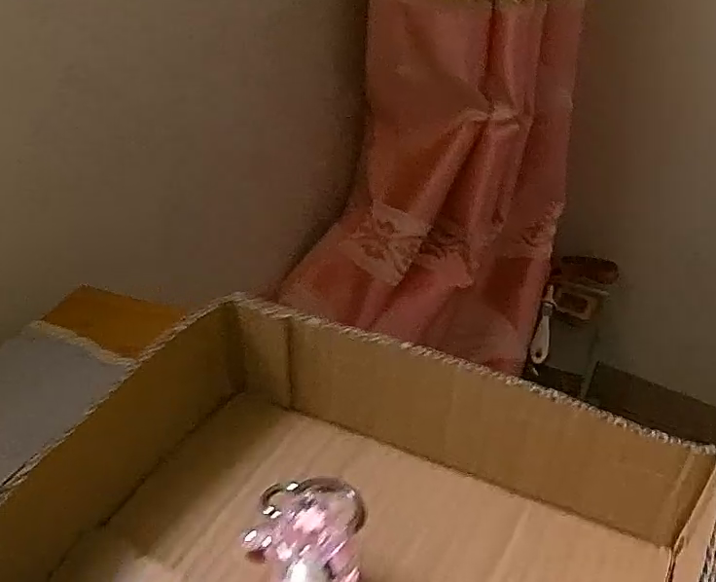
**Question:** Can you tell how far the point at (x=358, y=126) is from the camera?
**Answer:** I'd estimate 0.923 m.

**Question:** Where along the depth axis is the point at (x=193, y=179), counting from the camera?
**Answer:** Roughly 0.677 m from the viewpoint.

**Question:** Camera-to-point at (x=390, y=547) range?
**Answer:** It's about 0.302 m away.

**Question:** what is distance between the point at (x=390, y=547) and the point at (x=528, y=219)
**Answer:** It's about 0.653 m.

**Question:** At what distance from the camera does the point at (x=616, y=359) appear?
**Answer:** I'd say 1.182 m.

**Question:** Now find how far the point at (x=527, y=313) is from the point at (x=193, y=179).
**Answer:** About 0.468 m, straight-line.

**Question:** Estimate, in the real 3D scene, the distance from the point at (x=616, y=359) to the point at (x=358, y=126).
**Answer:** Best guess: 0.606 m.

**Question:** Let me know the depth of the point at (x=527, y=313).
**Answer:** I'd say 0.922 m.

